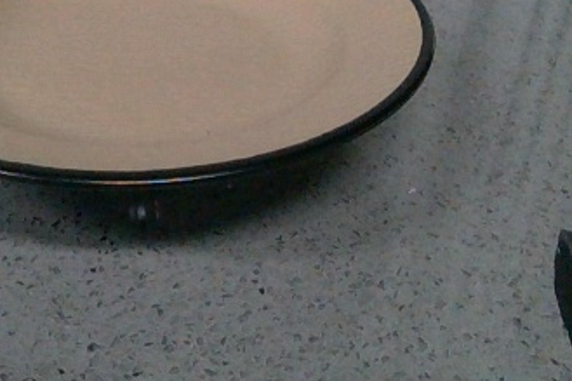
Forward gap along the approach axis between gripper tips and the plate at <117, 51> in mm? Return JSON. -> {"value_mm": 200}
Tell me the sideways offset of the plate at <117, 51> relative to the end effector. In mm, please. Return JSON. Count right as positive. -> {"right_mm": -47}
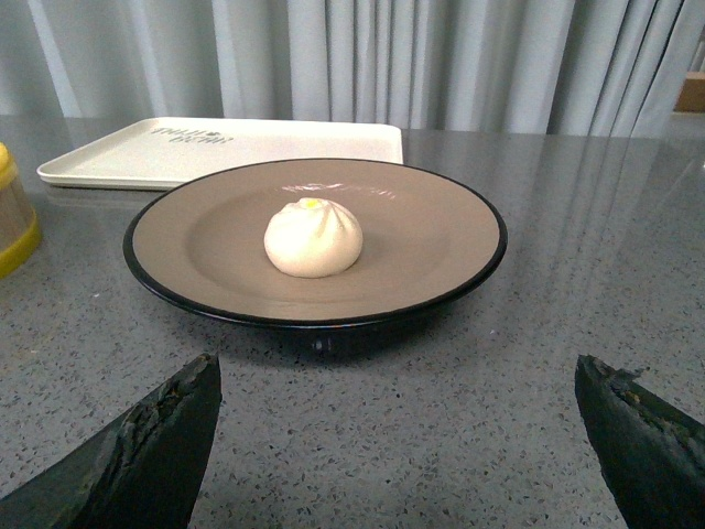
Forward gap along the approach axis between gripper tips and the plate at <434, 236> in mm? Return JSON. -> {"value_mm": 185}
Tell me the sideways offset of the plate at <434, 236> relative to the end effector. In mm, please. Return JSON. Use signs: + is right. -> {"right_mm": 45}
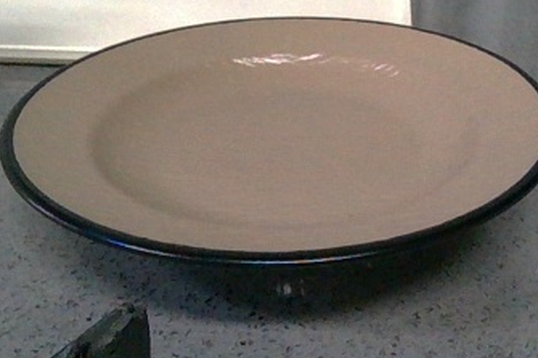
Forward gap along the approach axis between gripper tips and the plate at <254, 140> in mm? Return JSON. -> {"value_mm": 200}
Tell me the sideways offset of the plate at <254, 140> relative to the end effector. In mm, please. Return JSON. Count right as positive. -> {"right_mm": -51}
